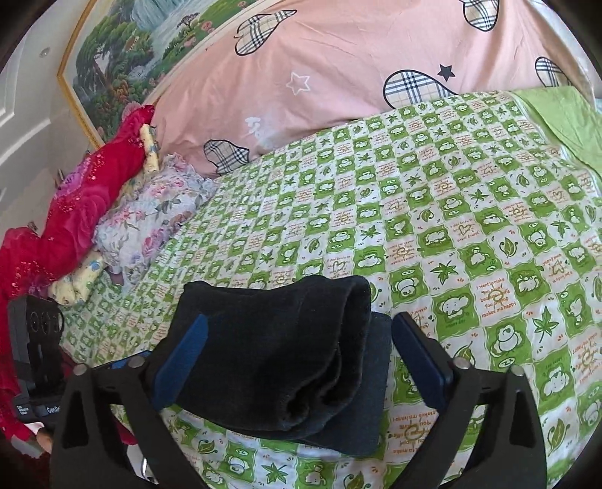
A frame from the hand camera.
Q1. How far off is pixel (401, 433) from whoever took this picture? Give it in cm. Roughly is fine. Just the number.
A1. 12

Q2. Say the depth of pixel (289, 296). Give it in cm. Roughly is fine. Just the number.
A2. 17

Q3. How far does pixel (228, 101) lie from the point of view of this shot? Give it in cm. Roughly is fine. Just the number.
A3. 51

